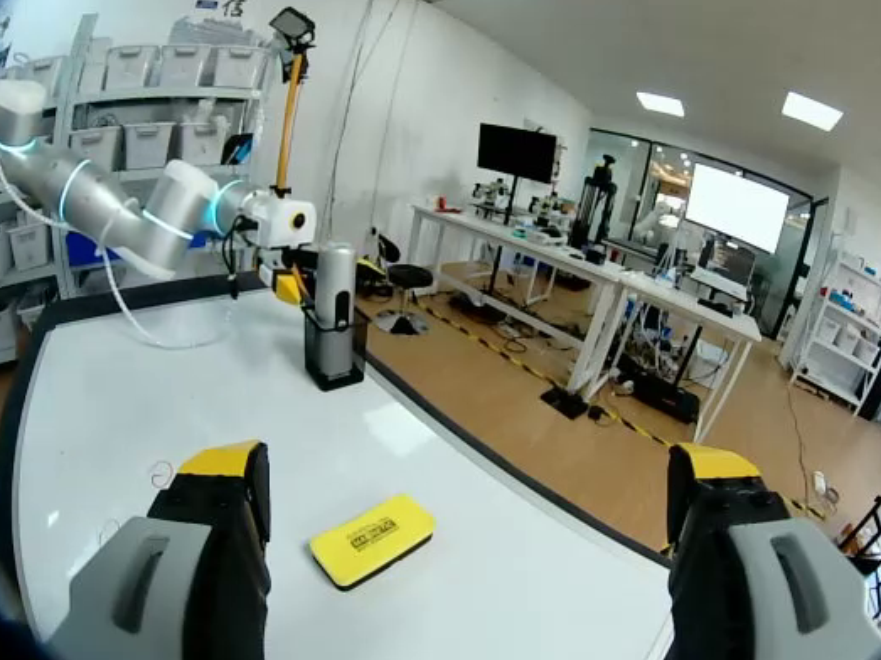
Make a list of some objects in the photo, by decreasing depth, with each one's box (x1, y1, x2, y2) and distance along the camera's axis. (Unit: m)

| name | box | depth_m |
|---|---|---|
| black monitor | [477, 123, 556, 184] | 2.414 |
| black stool | [374, 264, 433, 335] | 2.139 |
| white table | [408, 205, 625, 392] | 1.732 |
| white projection screen | [686, 163, 788, 253] | 1.583 |
| white storage bin | [180, 123, 226, 165] | 1.330 |
| white storage bin | [214, 47, 264, 88] | 1.229 |
| yellow whiteboard eraser | [310, 493, 435, 591] | 0.220 |

